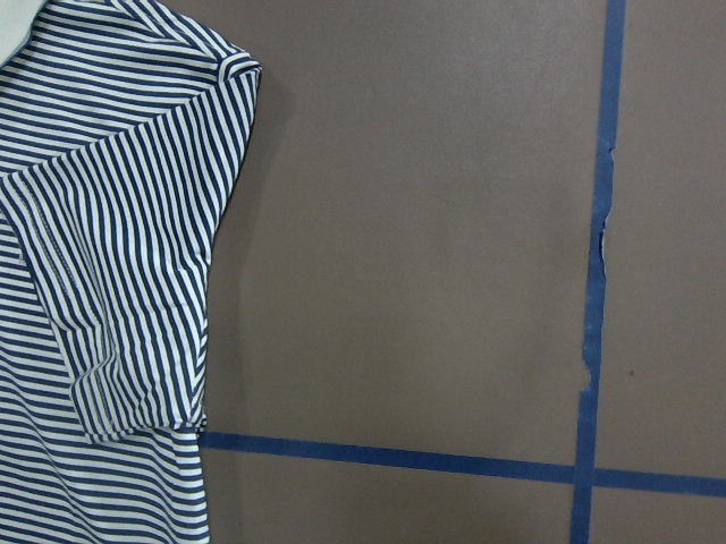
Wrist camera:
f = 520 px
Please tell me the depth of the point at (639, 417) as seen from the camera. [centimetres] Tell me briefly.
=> Relative to the camera, the point at (639, 417) sits at a depth of 27.9 cm.
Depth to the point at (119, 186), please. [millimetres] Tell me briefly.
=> In this image, the depth of the point at (119, 186) is roughly 303 mm.
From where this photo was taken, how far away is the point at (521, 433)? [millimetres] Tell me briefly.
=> The distance between the lens and the point at (521, 433) is 284 mm.
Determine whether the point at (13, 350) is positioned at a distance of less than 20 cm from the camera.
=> No.
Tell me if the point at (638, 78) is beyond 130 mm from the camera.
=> Yes.
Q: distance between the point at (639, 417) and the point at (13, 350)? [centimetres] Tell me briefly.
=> Going straight from the point at (639, 417) to the point at (13, 350) covers 35.2 cm.
